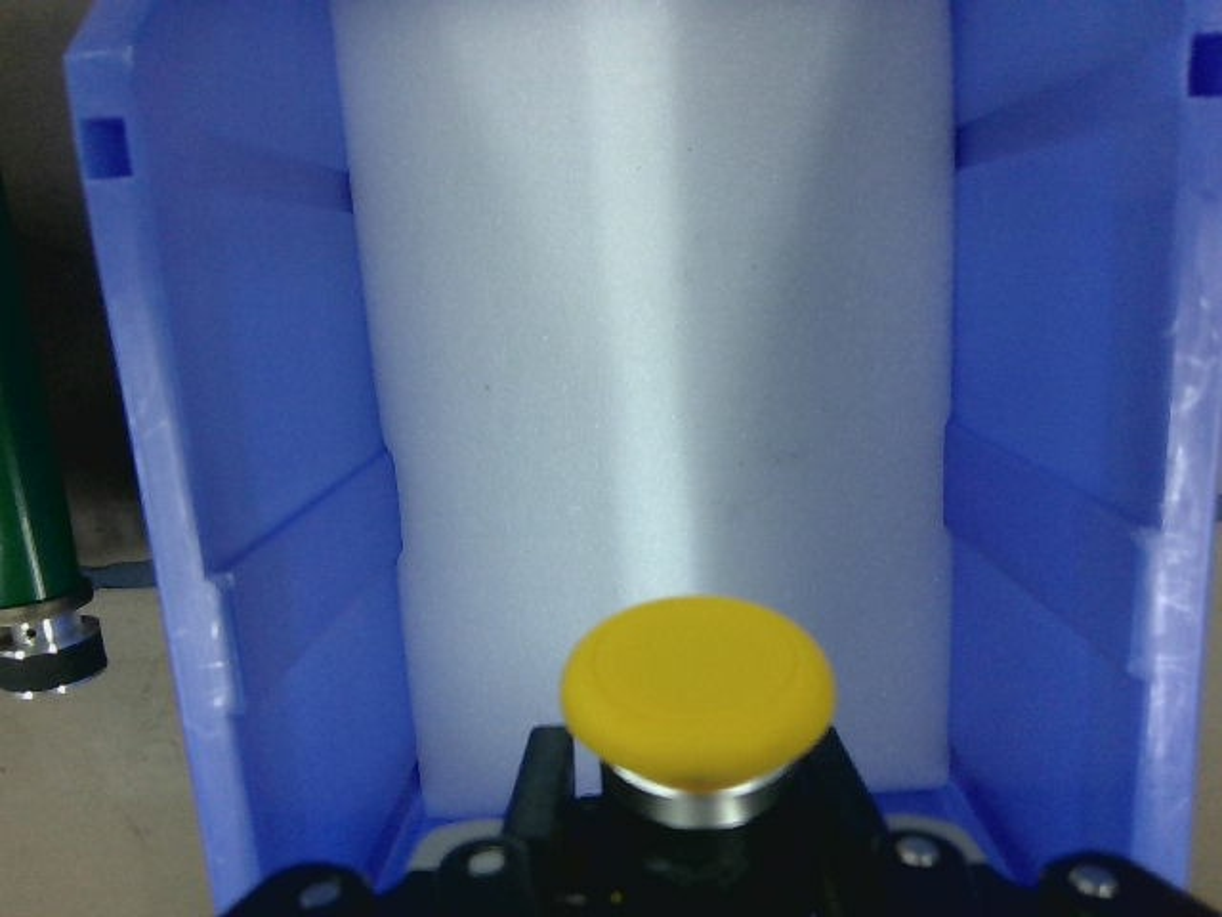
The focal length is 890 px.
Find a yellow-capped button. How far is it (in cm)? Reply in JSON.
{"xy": [697, 692], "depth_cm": 12.7}
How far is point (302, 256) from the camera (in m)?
0.221
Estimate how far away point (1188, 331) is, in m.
0.155
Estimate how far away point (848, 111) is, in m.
0.249
